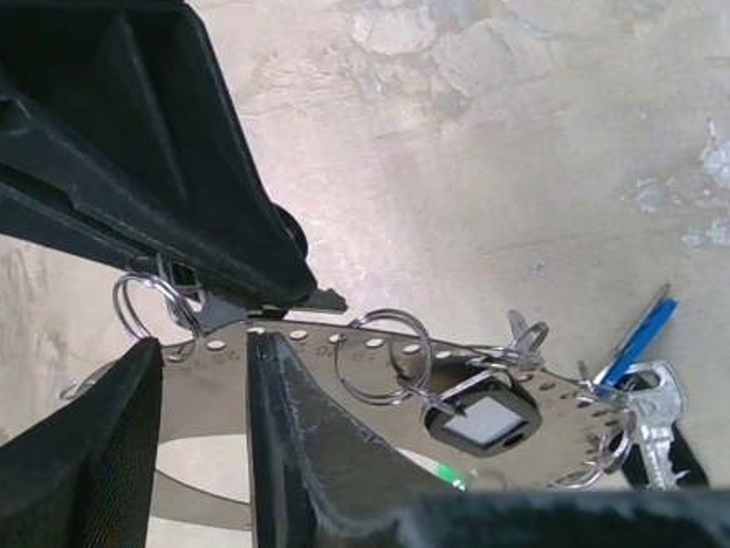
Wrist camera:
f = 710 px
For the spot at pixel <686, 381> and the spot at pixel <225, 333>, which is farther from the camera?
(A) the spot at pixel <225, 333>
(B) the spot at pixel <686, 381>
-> B
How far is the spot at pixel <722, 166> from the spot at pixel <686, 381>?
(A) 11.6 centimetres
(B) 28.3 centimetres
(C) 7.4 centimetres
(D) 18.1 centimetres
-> C
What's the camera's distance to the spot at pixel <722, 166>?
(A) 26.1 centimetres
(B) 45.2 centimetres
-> A
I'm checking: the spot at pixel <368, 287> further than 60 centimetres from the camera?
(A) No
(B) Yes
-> A
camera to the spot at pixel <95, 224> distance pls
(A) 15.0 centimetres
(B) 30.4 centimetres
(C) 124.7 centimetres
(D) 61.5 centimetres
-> A
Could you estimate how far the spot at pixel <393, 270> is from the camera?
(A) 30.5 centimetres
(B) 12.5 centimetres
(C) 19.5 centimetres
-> A
